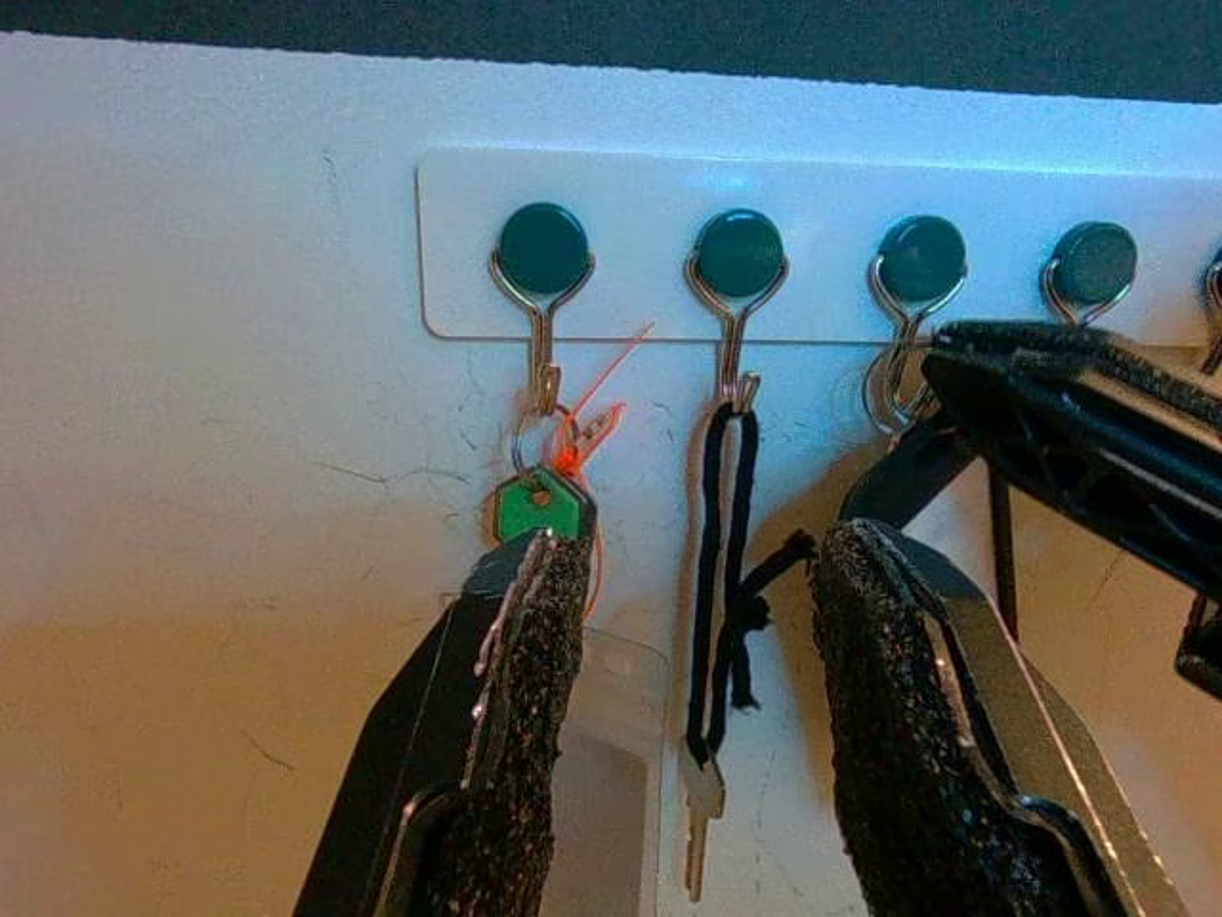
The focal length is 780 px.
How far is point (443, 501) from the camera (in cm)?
14.1
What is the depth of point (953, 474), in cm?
14.1
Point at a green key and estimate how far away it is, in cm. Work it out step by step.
Position in the image: (531, 501)
Edges: (495, 505), (591, 500)
Span in the image = √((591 - 495)² + (505 - 500)²) = 96 px
Physical span ≈ 1.7 cm
Depth = focal length · physical span / span in the image = 780 · 1.7 / 96 = 13.8 cm
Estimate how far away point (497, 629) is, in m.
0.08
